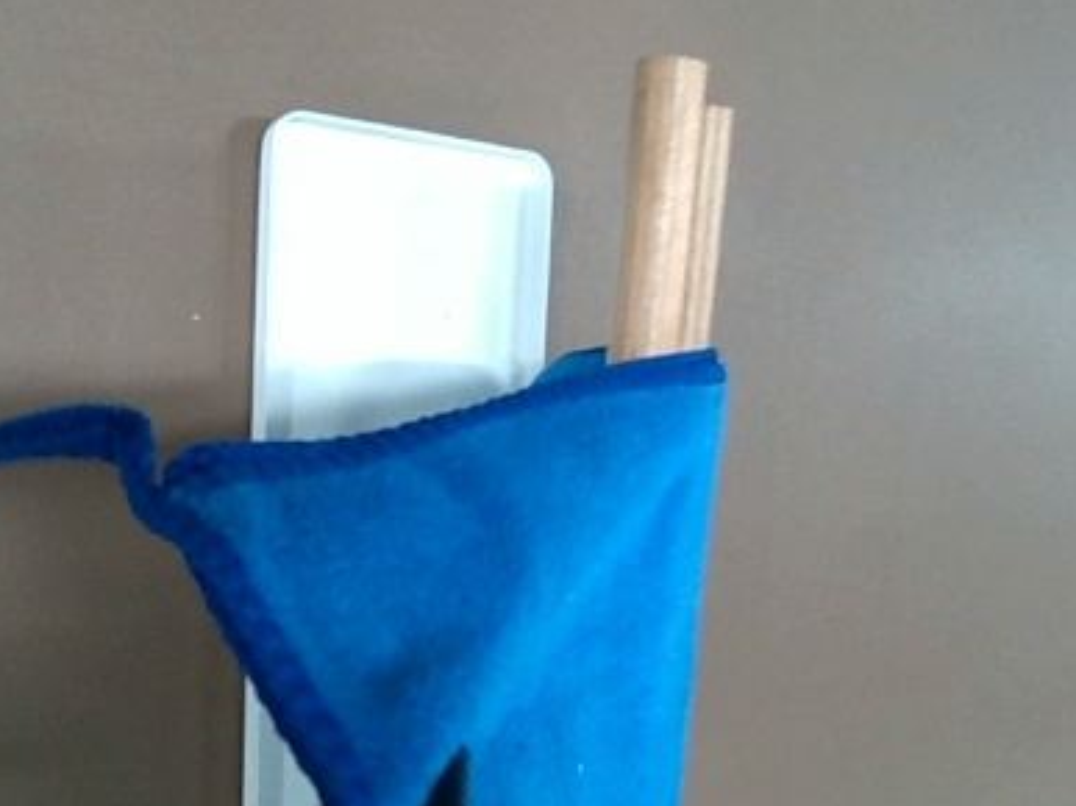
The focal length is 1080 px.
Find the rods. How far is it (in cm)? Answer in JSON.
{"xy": [671, 223], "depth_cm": 24.2}
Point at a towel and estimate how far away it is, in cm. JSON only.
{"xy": [490, 598], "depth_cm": 17.4}
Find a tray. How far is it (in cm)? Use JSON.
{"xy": [407, 265], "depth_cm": 35.1}
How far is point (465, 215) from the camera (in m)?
0.362
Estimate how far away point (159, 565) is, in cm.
31.6
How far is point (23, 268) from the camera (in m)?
0.287
